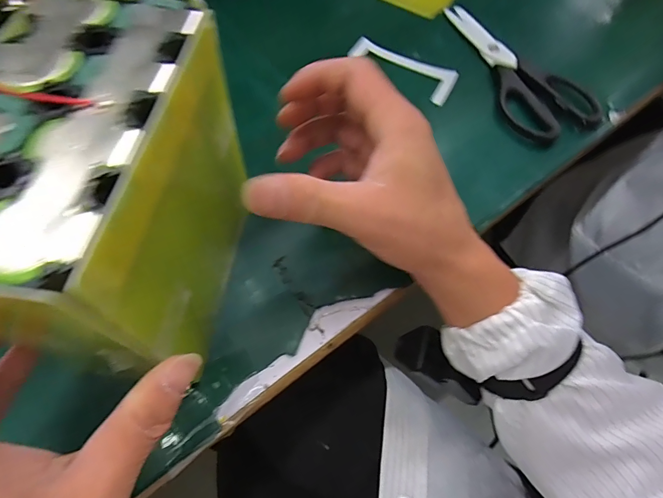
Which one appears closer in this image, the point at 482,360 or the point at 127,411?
the point at 127,411

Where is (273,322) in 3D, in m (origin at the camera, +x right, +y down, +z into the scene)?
(-0.037, 0.047, 0.255)

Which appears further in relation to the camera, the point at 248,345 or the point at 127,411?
the point at 248,345

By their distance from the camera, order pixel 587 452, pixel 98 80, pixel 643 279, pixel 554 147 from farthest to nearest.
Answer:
pixel 643 279, pixel 554 147, pixel 587 452, pixel 98 80

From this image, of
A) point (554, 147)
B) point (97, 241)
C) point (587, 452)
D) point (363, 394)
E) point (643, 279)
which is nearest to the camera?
point (97, 241)

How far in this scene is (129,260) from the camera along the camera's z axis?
0.14 m

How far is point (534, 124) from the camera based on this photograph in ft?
1.11

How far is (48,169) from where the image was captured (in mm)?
127

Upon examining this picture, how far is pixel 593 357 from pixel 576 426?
0.135ft

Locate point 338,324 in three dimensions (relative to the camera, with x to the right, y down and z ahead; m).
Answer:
(0.005, 0.048, 0.257)

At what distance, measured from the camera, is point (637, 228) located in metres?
0.52

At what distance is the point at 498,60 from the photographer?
37.1cm

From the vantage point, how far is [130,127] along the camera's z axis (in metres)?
0.14

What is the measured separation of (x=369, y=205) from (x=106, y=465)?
14.6 centimetres

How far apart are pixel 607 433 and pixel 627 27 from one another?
46.1cm

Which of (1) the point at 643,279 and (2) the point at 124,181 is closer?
(2) the point at 124,181

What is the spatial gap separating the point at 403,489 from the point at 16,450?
26.8cm

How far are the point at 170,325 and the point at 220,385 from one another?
0.07m

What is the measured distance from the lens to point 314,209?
0.18 metres

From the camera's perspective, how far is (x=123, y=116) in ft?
0.46

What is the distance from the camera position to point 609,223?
1.774ft

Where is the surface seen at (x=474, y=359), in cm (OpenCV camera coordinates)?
(8.4, 6.5, 23.4)

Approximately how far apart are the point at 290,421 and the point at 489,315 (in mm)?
236
